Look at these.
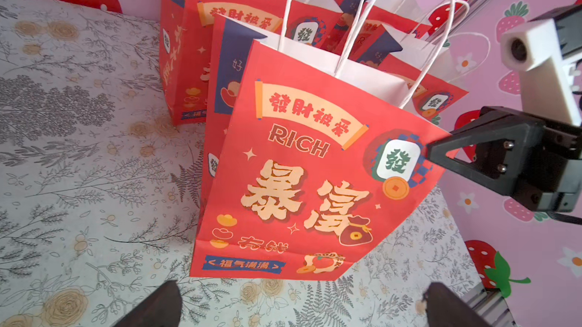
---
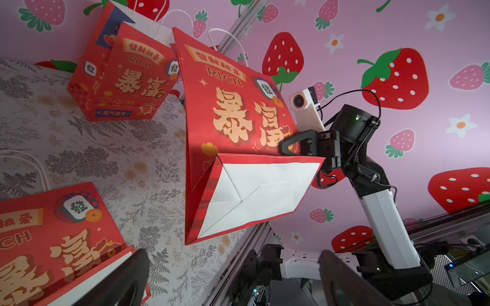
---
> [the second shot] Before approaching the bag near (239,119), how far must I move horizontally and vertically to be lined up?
Move 0.0 centimeters to the left and 3.1 centimeters up to align with the bag near (239,119).
